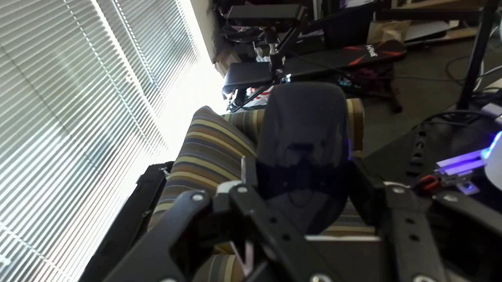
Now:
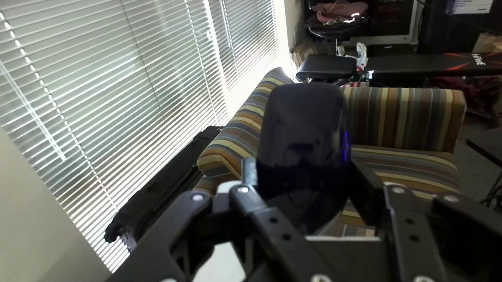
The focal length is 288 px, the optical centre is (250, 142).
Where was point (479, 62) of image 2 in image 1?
[372, 53]
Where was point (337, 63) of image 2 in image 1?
[258, 69]
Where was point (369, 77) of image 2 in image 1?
[288, 80]
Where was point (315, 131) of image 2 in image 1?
moved
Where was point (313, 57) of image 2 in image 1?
[235, 67]
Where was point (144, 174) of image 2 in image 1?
[95, 236]
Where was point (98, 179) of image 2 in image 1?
[49, 262]
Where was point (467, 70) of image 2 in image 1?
[364, 63]
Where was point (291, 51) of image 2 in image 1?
[214, 61]
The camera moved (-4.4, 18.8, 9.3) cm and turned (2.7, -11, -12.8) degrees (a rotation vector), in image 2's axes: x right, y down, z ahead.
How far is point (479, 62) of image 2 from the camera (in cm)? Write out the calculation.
Same point in image 1: (372, 53)
Lens distortion: small
Without the rotation = (372, 53) rotated by (-2.7, 11, 12.8) degrees = (459, 97)
Parallax in y = 97 − 62 = 35 px
Pixels from centre = 97 − 142 = -45 px
Depth = (focal length × move down − pixels from centre × move ahead) ÷ parallax = (288 × 18.8 − (-45) × 9.3) ÷ 35 = (5414.4 − (-418.5)) ÷ 35 = 5832.9 ÷ 35 = 166.7 cm
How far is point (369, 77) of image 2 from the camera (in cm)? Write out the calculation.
Same point in image 1: (288, 80)
Lens distortion: small
Without the rotation = (288, 80) rotated by (-2.7, 11, 12.8) degrees = (358, 108)
Parallax in y = 108 − 77 = 31 px
Pixels from centre = 108 − 142 = -34 px
Depth = (focal length × move down − pixels from centre × move ahead) ÷ parallax = (288 × 18.8 − (-34) × 9.3) ÷ 31 = (5414.4 − (-316.2)) ÷ 31 = 5730.6 ÷ 31 = 184.9 cm
